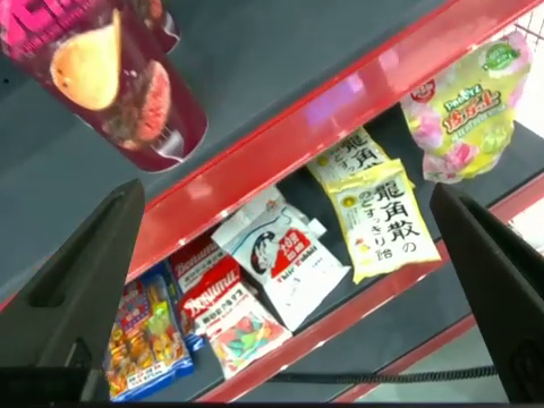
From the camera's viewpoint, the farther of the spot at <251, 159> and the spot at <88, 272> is the spot at <251, 159>.
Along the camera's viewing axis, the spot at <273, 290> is 60 centimeters out.
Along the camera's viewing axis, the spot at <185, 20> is 36 centimeters out.
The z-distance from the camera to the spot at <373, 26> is 25 centimeters.
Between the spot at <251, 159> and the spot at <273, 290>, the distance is 39 centimeters.
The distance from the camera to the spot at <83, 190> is 28 centimeters.
